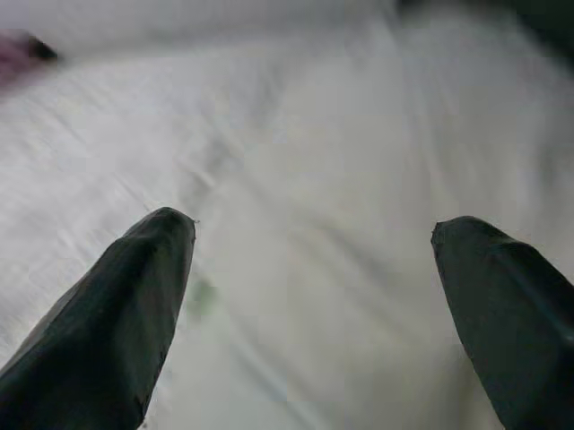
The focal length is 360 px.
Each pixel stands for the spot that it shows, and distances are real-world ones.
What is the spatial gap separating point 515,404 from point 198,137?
17.89 inches

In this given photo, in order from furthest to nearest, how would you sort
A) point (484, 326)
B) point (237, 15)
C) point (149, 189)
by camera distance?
1. point (237, 15)
2. point (149, 189)
3. point (484, 326)

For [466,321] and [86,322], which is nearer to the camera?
[86,322]

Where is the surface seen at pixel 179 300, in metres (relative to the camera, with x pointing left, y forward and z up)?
(0.028, 0.093, -0.023)

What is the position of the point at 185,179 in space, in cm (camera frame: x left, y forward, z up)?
(11.9, 41.9, 3.6)

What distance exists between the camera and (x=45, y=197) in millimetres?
558

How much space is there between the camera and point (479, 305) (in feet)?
0.265

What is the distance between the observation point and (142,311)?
6.8cm

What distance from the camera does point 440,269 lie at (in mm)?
102

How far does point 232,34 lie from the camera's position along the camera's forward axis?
0.833 meters

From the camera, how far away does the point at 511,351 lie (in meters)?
0.070

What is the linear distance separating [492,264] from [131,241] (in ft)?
0.243

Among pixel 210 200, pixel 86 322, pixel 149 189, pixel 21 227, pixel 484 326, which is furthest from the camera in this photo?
pixel 21 227

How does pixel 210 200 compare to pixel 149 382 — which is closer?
pixel 149 382

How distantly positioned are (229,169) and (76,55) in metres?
0.758

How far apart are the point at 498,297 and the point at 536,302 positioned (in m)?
0.010

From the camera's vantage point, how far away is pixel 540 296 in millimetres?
63

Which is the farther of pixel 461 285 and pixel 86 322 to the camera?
pixel 461 285

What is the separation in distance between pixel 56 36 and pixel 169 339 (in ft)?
3.481

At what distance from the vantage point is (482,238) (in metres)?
0.081

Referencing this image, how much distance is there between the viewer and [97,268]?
0.222 ft

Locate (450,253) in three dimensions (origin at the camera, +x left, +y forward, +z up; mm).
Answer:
(-42, 94, -11)
